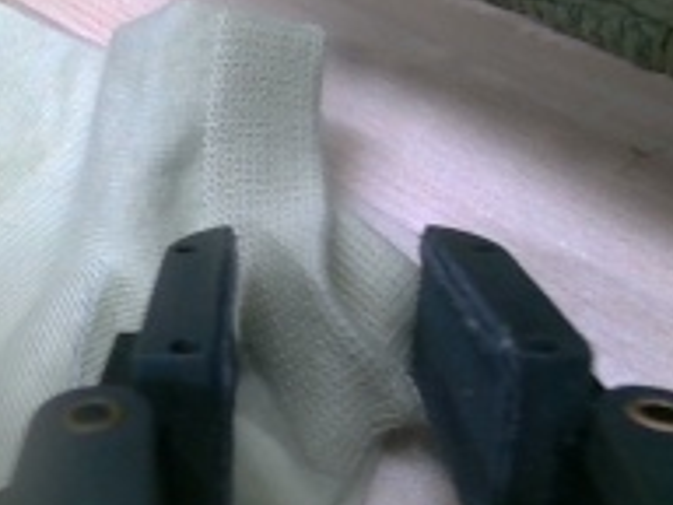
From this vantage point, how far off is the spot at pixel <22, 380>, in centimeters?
10.0 centimeters.

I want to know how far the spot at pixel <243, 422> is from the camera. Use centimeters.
9.3 centimeters.

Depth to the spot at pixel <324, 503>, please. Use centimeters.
9.2 centimeters.

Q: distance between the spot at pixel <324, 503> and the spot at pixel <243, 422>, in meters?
0.014 meters.

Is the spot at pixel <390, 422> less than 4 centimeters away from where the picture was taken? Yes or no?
No.

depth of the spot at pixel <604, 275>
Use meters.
0.113 meters.

